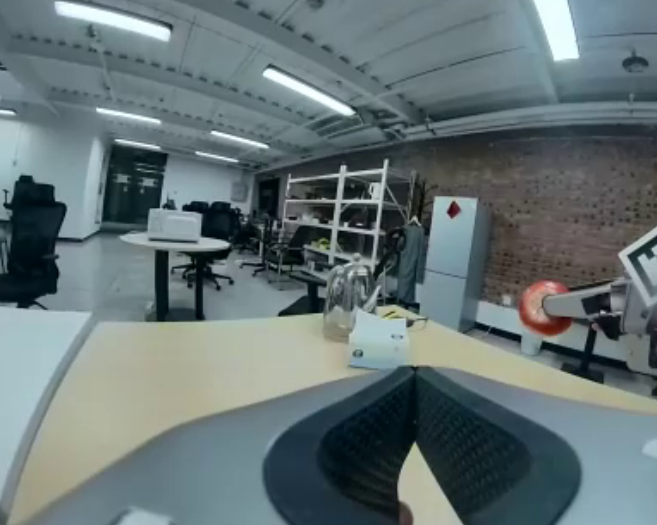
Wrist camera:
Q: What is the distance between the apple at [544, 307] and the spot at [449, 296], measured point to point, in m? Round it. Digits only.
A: 2.4
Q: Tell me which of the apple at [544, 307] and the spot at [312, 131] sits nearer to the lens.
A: apple at [544, 307]
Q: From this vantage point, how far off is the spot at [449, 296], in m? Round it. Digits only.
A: 2.5
